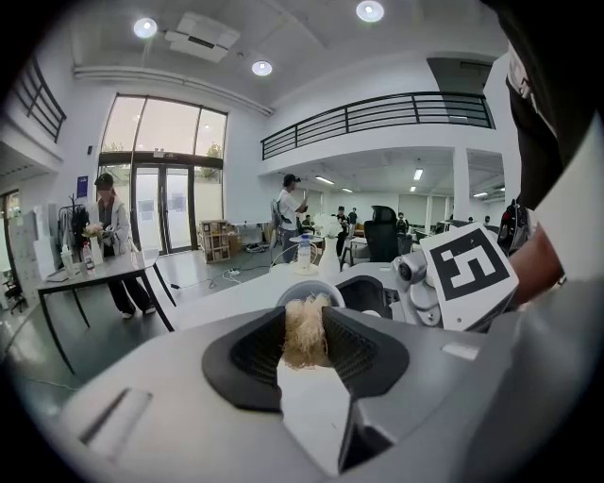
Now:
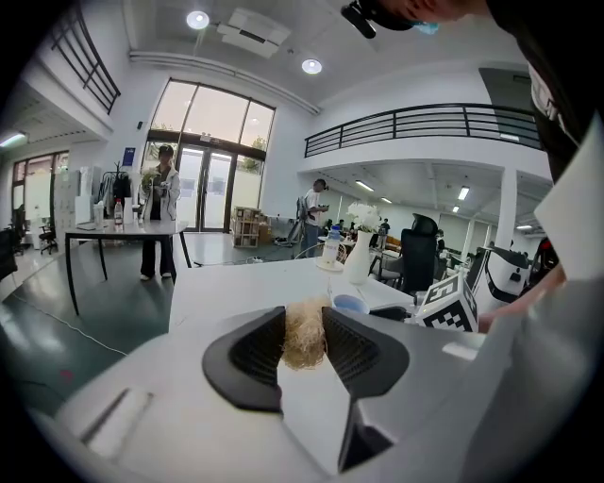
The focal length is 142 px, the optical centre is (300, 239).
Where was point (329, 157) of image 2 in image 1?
[287, 157]
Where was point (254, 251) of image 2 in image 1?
[228, 263]
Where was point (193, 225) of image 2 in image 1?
[160, 248]
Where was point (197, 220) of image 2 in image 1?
[163, 242]
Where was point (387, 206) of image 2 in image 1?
[348, 195]
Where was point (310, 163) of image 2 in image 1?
[268, 165]
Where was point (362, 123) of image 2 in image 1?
[316, 120]
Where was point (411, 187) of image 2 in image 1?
[368, 175]
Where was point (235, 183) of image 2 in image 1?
[195, 196]
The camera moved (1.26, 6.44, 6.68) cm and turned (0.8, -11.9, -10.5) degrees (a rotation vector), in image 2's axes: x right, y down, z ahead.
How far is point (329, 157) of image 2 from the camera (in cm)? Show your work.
In image 1: (287, 157)
Lens distortion: too large to triangulate
Depth: about 357.6 cm
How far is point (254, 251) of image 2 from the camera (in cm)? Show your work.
In image 1: (228, 263)
Lens distortion: small
With the camera's turn undone = (228, 263) rotated by (-0.8, 11.9, 10.5) degrees = (259, 253)
Disparity in x = 259 - 254 = 5 px, too small to triangulate
Depth: about 297.1 cm
